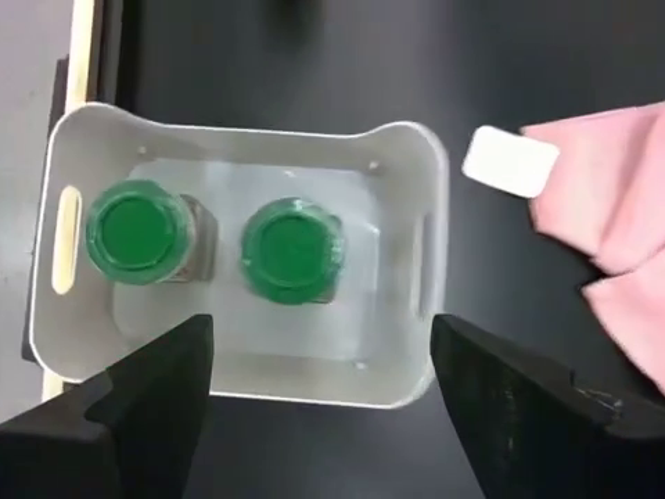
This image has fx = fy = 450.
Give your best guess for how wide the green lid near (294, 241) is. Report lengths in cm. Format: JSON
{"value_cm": 4.1}

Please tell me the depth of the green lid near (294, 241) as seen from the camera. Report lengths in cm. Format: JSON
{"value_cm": 18.4}

